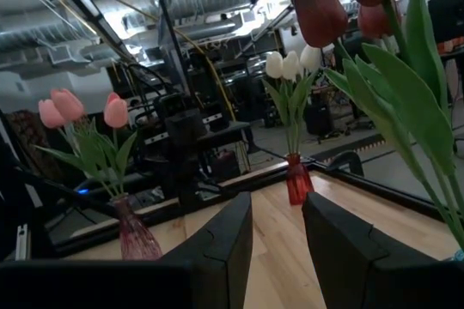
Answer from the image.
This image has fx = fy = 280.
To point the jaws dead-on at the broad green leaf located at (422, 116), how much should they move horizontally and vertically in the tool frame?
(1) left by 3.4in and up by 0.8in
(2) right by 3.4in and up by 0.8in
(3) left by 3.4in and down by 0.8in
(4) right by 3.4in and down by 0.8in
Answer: (2) right by 3.4in and up by 0.8in
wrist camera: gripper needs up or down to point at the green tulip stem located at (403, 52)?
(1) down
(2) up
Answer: (2) up
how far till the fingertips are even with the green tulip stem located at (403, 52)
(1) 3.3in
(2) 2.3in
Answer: (1) 3.3in
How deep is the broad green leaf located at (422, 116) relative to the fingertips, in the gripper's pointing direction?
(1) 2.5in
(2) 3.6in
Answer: (1) 2.5in
